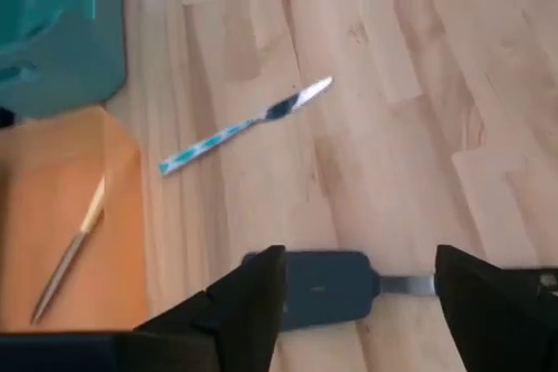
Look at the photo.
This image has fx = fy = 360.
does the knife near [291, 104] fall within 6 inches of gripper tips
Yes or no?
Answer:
no
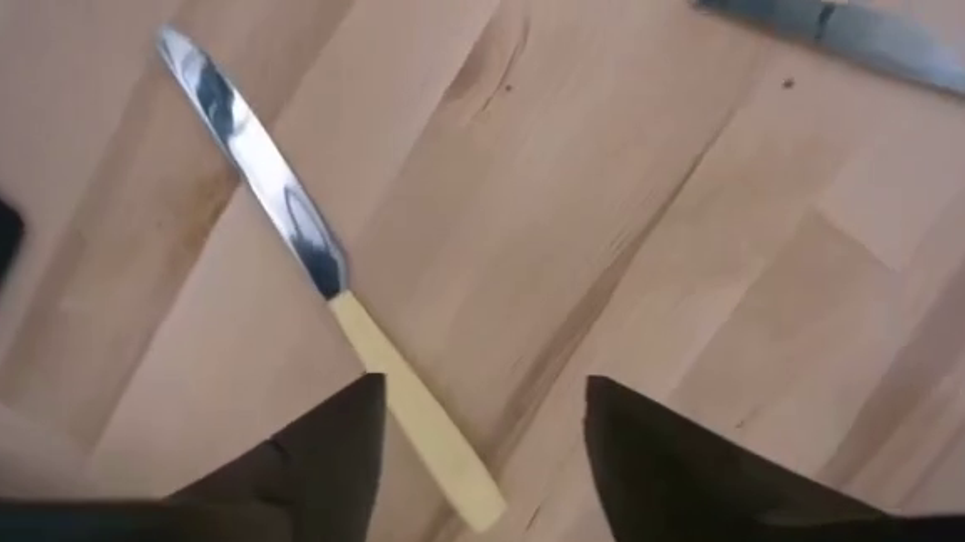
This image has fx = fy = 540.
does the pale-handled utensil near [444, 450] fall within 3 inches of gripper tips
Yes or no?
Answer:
no
